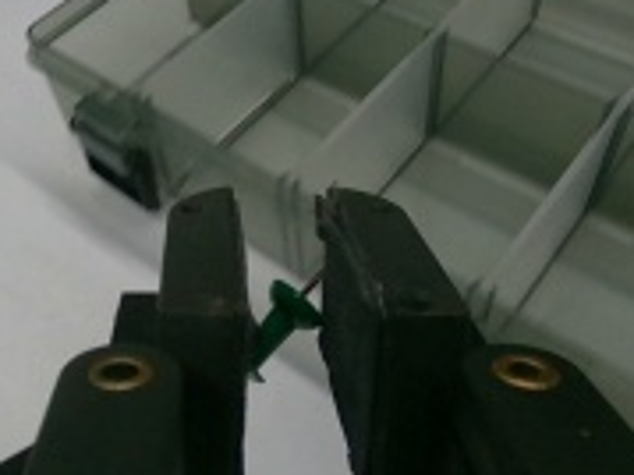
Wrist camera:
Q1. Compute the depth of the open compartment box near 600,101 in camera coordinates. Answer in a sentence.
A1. The depth at the open compartment box near 600,101 is 19.0 centimetres.

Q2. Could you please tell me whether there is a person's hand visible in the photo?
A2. No, there is no person's hand visible.

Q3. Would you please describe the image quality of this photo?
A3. The photo is dim, soft and somewhat blurry.

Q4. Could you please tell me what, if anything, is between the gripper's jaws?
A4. A green push pin

